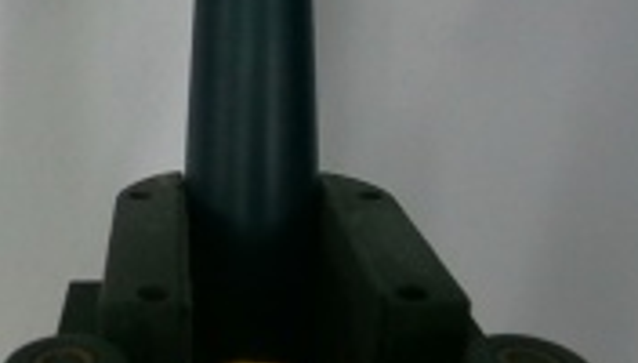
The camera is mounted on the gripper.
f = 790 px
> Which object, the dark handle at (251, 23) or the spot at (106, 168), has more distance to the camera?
the spot at (106, 168)
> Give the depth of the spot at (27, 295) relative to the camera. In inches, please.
approximately 6.3 inches
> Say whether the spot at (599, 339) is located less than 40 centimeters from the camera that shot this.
yes
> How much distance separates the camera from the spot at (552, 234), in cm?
approximately 17.4 centimeters
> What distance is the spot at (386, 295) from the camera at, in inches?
approximately 2.8 inches
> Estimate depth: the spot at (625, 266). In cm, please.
approximately 17.8 centimeters
